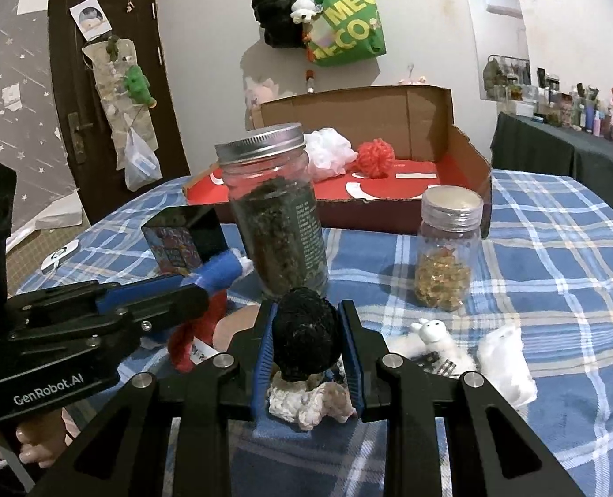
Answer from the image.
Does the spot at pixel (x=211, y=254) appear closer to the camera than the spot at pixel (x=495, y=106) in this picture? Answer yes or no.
yes
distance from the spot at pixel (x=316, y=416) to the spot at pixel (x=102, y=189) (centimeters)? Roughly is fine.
147 cm
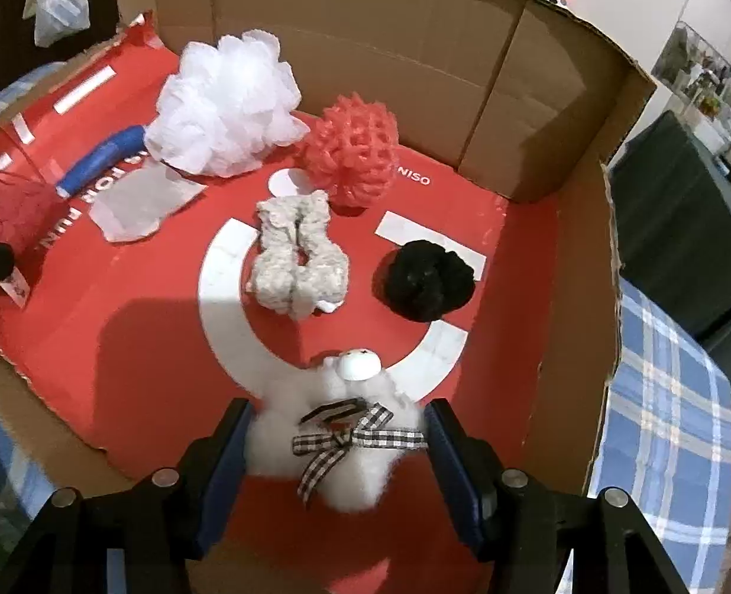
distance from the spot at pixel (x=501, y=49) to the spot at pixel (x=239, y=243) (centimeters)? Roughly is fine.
18 cm
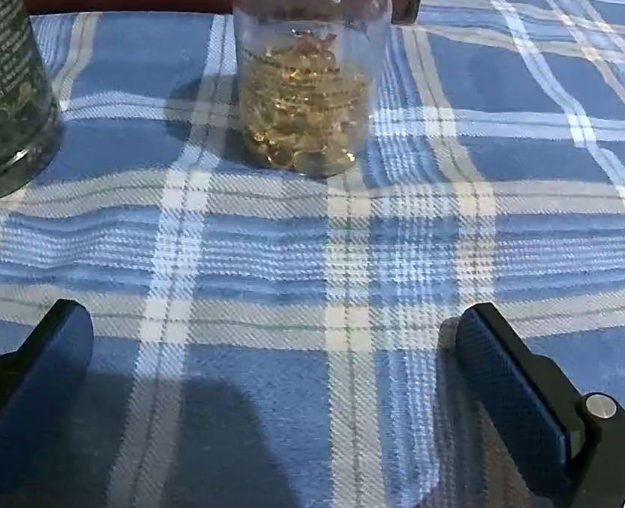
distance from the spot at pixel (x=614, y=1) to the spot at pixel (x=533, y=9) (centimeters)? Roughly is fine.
11 cm
